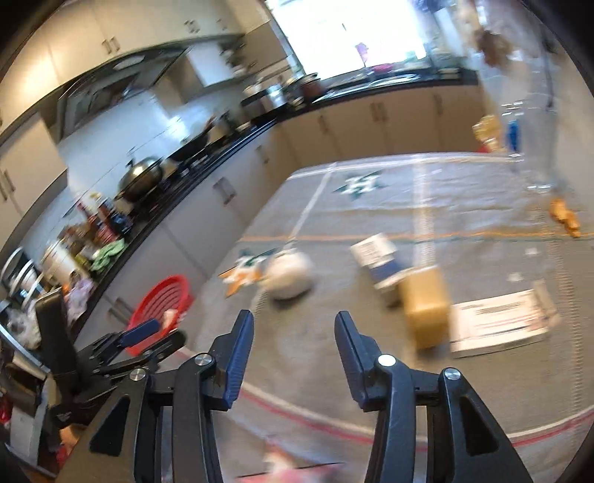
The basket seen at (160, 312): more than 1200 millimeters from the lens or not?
no

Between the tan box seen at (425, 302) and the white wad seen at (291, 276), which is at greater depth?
white wad

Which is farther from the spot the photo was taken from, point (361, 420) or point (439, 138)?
point (439, 138)

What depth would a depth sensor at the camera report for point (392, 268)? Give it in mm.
217

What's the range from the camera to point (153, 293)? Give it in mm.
476

